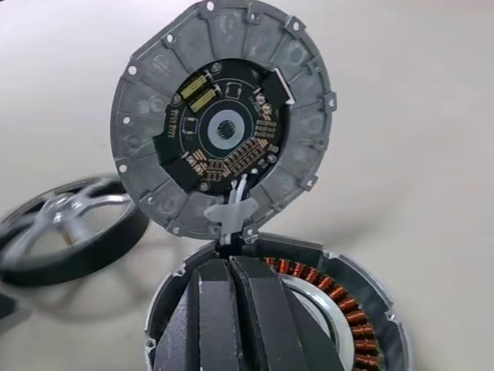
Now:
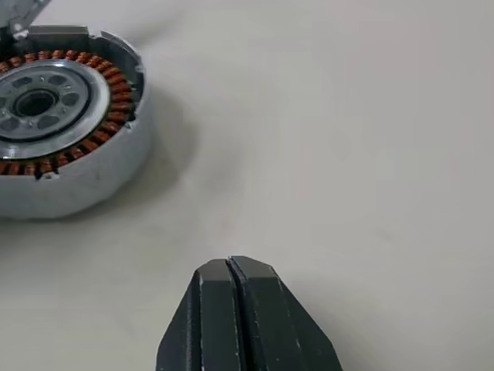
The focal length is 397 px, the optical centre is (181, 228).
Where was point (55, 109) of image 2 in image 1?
hidden
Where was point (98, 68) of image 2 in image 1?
[332, 295]
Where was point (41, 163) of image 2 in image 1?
out of view
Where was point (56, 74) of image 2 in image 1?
hidden
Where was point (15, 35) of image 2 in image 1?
[245, 239]
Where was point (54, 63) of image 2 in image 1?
[284, 279]
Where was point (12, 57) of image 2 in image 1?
[234, 256]
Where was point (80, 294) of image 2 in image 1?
out of view
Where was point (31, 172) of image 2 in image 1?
out of view
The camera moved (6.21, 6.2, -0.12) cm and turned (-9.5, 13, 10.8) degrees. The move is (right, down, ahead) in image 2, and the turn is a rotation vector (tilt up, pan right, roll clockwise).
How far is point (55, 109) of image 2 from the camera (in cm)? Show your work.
Same point in image 1: hidden, so can't triangulate
Depth ≈ 16.1 cm
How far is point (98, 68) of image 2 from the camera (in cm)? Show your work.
Same point in image 1: (332, 295)
Lens distortion: small
With the camera's turn undone = (332, 295) rotated by (9.5, -13, -10.8) degrees = (238, 207)
Shift in x = 238 − 98 = 140 px
Pixels from centre = 238 − 181 = 57 px
Depth = (focal length × move right − pixels from centre × move ahead) ÷ shift = (397 × 6.21 − 57 × (-0.12)) ÷ 140 = (2465.37 − (-6.84)) ÷ 140 = 2472.21 ÷ 140 = 17.7 cm
